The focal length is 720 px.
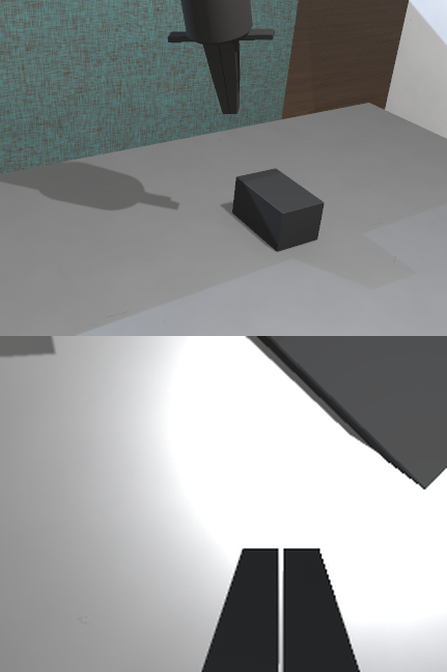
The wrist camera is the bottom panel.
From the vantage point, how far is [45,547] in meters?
0.301

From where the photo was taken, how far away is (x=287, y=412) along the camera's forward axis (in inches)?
11.57

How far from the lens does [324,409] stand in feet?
0.969

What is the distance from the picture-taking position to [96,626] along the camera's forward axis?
0.313 m

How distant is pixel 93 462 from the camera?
292 millimetres

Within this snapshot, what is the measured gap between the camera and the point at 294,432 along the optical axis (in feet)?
0.974
